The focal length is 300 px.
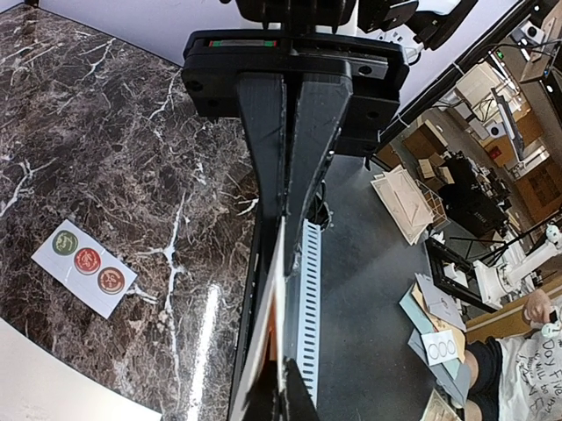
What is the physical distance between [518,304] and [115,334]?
2505mm

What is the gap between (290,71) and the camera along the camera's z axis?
0.114 metres

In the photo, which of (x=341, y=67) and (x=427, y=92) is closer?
(x=341, y=67)

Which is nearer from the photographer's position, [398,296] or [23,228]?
[23,228]

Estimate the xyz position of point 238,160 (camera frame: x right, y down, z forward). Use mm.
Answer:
(-62, -91, 524)

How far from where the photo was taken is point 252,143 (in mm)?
112

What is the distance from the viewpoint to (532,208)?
3.576m

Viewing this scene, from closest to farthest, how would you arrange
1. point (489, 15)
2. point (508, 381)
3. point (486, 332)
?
point (489, 15) < point (508, 381) < point (486, 332)

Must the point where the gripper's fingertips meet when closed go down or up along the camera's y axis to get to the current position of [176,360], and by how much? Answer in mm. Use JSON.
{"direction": "down", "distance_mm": 112}

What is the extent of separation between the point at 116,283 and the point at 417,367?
1.769 ft

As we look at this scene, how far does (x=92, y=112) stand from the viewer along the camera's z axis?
1.318 feet

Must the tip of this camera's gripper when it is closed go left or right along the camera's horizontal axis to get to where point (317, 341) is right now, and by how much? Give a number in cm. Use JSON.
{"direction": "right", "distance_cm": 6.1}

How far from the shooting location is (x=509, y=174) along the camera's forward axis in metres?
3.933

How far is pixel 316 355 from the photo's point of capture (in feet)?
1.289

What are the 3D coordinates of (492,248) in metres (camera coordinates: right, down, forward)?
(2.784, 0.469, 3.129)

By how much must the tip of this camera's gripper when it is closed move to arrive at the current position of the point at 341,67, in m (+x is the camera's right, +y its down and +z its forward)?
(0.025, -0.113, 0.020)

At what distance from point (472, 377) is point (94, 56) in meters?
1.187

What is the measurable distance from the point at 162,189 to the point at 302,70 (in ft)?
1.114

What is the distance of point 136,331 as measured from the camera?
0.954 ft

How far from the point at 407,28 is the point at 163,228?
44.8cm

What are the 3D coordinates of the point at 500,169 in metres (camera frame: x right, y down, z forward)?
(3.759, -0.699, 4.000)

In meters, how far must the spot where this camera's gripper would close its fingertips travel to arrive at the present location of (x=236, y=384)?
0.271

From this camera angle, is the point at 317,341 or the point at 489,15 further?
the point at 489,15

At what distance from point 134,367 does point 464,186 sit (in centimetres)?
359.2

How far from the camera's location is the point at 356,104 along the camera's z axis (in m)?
0.144

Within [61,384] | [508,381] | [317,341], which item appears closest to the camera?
[61,384]

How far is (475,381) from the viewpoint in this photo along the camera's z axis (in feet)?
2.081
